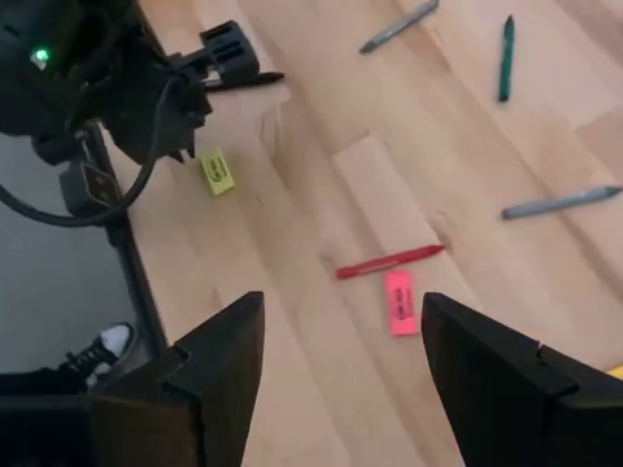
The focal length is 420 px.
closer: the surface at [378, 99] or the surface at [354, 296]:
the surface at [354, 296]
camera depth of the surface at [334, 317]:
34 cm
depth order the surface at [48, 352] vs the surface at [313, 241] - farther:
the surface at [48, 352]
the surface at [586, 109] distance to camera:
34 cm
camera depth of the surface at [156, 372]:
6 cm
